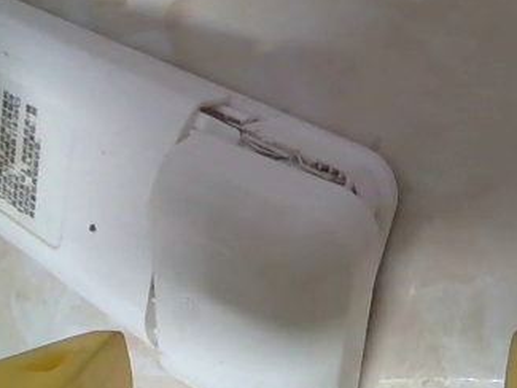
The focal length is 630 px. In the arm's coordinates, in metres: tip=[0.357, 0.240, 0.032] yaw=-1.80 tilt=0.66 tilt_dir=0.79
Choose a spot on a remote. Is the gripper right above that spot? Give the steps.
Remote: at (77, 135)
Spot straight below the gripper: (343, 344)
Error right in the image ≈ -0.058 m
Error up in the image ≈ 0.030 m
Image right, in the arm's axes = (cos(yaw), sin(yaw)) = (cos(-1.80), sin(-1.80)) = (-0.227, -0.974)
Image up, in the arm's axes = (-sin(yaw), cos(yaw)) = (0.974, -0.227)
Move = error right × image right + error up × image up = -0.058 × (-0.227, -0.974) + 0.030 × (0.974, -0.227) = (0.042, 0.050) m
New position = tip + move = (0.357, 0.240) + (0.042, 0.050) = (0.399, 0.290) m
Length of the move = √(0.042² + 0.050²) = 0.065 m
Lined up (within 0.02 m)? 0.065 ≥ 0.02, so no
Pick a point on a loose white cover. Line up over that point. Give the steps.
Loose white cover: at (258, 287)
Spot straight below the gripper: (343, 344)
Error right in the image ≈ -0.013 m
Error up in the image ≈ 0.008 m
Image right, in the arm's axes = (cos(yaw), sin(yaw)) = (cos(-1.80), sin(-1.80)) = (-0.227, -0.974)
Image up, in the arm's axes = (-sin(yaw), cos(yaw)) = (0.974, -0.227)
Move = error right × image right + error up × image up = -0.013 × (-0.227, -0.974) + 0.008 × (0.974, -0.227) = (0.011, 0.011) m
New position = tip + move = (0.357, 0.240) + (0.011, 0.011) = (0.368, 0.251) m
Length of the move = √(0.011² + 0.011²) = 0.016 m
Lined up to begin with (within 0.02 m)? 0.016 < 0.02, so yes
